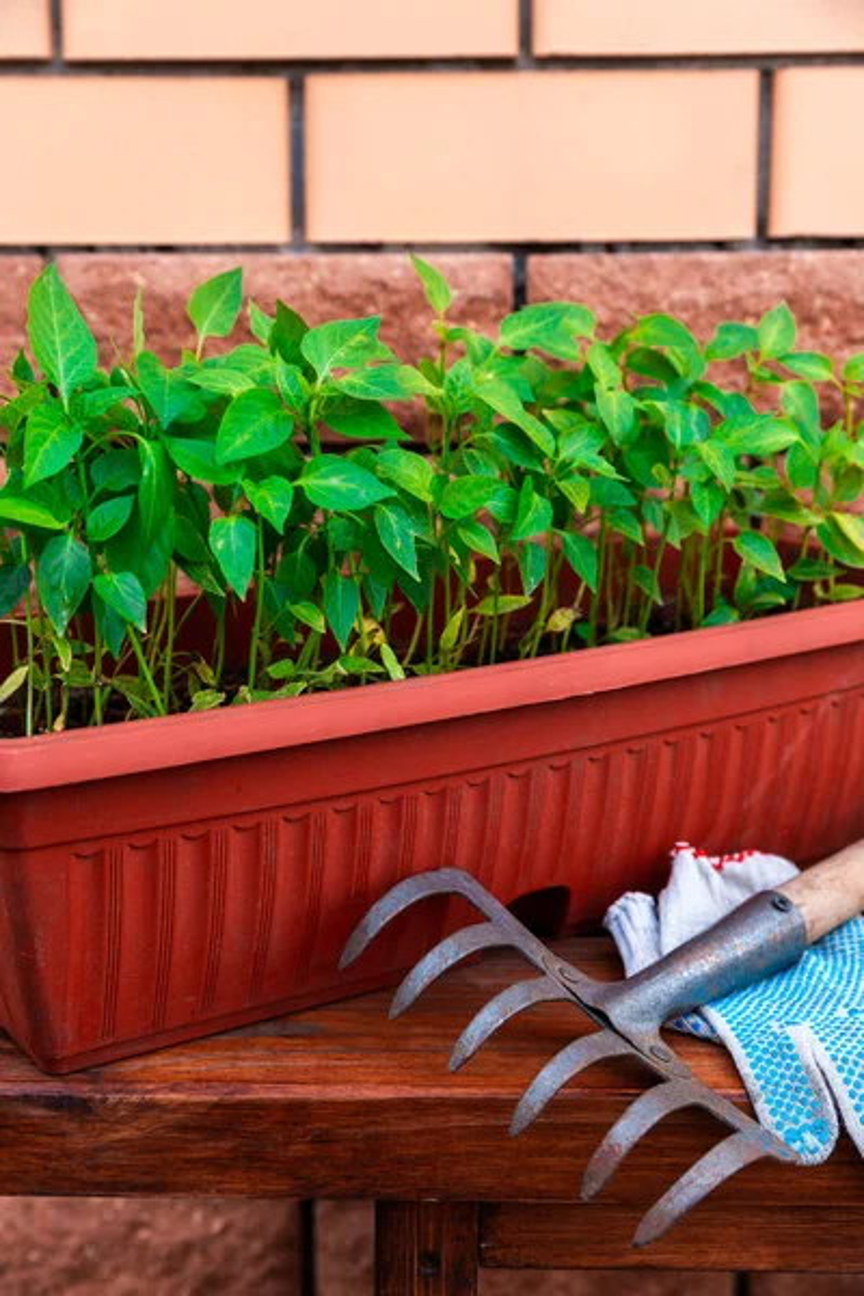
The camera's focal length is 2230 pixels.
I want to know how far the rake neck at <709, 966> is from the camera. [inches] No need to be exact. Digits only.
36

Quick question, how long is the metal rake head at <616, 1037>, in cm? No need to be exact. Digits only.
17

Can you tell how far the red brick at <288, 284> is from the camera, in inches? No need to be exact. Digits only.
47

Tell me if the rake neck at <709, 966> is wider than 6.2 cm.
nope

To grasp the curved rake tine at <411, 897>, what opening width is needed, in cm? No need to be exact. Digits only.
1

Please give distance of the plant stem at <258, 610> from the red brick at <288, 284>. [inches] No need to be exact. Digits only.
13

